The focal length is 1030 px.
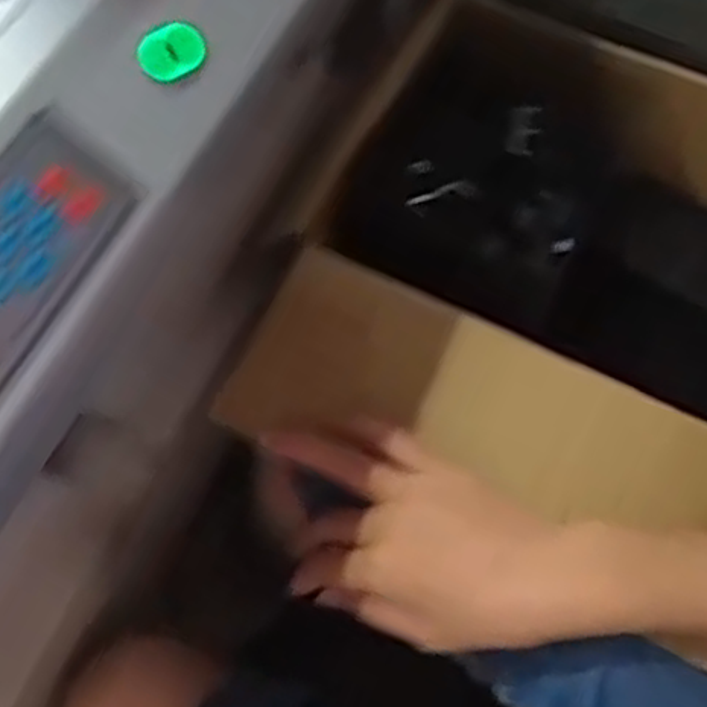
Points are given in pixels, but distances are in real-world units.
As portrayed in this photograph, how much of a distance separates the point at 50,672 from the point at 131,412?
6.02 inches

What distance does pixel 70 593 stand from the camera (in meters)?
0.616

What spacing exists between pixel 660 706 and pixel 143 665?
280mm

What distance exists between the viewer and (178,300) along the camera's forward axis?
0.615 m

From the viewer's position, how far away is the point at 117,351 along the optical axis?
599 mm

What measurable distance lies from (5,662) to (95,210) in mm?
354

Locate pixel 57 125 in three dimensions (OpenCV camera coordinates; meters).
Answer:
(-0.093, -0.072, 0.321)

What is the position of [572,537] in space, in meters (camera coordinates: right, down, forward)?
(0.101, 0.084, 0.486)

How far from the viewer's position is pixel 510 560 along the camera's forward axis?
0.486m

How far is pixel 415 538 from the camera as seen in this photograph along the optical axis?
1.637 feet

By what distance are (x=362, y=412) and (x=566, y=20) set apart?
29.8 centimetres

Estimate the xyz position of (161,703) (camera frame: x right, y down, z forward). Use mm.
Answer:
(-105, 190, 586)

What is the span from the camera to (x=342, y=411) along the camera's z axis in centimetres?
53.8

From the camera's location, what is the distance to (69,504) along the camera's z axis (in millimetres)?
614

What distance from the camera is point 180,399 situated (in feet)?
2.085

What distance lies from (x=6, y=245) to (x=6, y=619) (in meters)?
0.347

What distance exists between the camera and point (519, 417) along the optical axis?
54.0 cm
